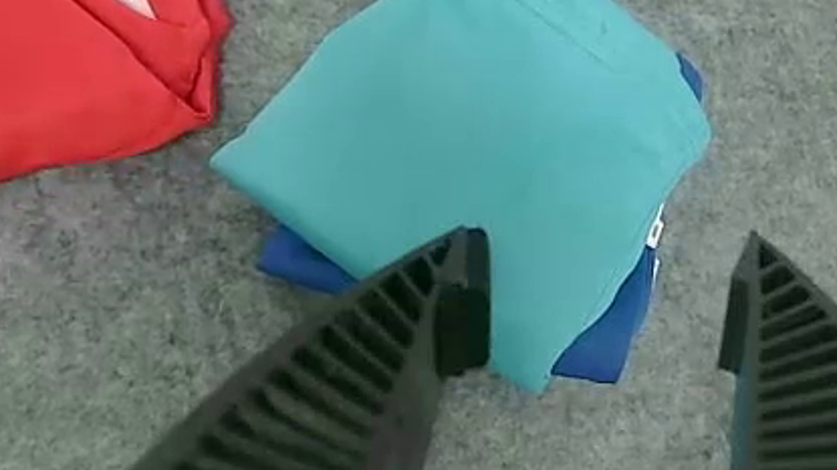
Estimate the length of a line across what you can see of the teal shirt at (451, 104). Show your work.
True span ~ 13.8 cm
Edges: (348, 21), (634, 253)
Span in the image = sqrt((634 - 348)**2 + (253 - 21)**2) = 368 px
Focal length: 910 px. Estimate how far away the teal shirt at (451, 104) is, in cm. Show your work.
Depth = focal length * true span / span in the image = 910 * 13.8 / 368 = 34.1 cm
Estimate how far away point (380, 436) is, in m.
0.093
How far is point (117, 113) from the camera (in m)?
0.324
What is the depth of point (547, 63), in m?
0.363
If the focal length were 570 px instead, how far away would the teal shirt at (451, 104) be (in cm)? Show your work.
Depth = focal length * true span / span in the image = 570 * 13.8 / 368 = 21.4 cm
